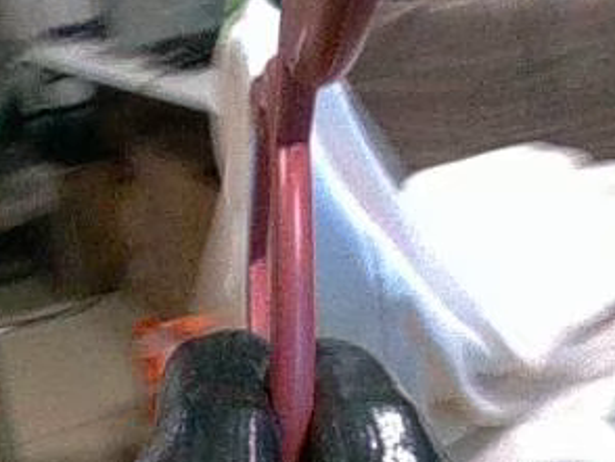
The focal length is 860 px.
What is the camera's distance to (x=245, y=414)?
7.2 cm

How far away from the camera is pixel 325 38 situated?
0.082m

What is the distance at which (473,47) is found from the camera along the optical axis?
34.00 inches

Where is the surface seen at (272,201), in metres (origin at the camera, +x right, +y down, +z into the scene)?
(-0.004, -0.003, 0.090)

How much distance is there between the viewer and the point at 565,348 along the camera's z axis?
0.405m

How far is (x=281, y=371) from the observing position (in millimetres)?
79

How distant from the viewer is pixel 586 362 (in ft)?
1.354

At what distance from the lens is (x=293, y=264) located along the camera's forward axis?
85 millimetres

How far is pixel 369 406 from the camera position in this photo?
0.076m

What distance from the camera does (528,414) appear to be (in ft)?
1.297
